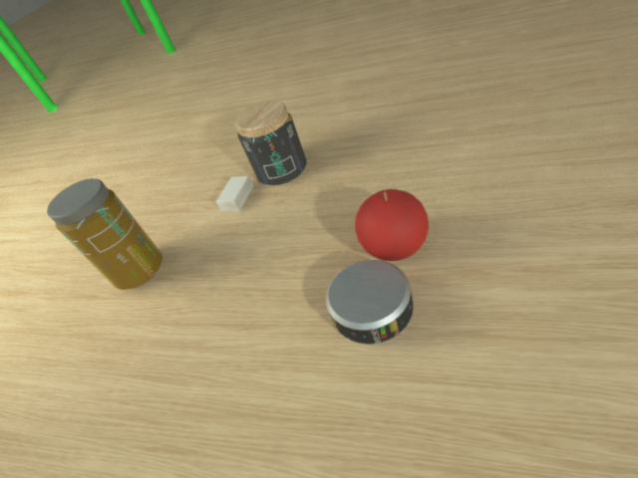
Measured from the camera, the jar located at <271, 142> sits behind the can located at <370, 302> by 7.0 inches.
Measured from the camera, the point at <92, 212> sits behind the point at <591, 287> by 3.4 inches.
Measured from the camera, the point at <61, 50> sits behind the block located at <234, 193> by 43.1 inches.
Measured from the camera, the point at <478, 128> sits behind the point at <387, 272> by 7.2 inches.
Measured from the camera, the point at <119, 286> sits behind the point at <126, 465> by 6.3 inches.
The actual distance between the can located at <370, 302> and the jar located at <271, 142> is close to 11.3 inches.
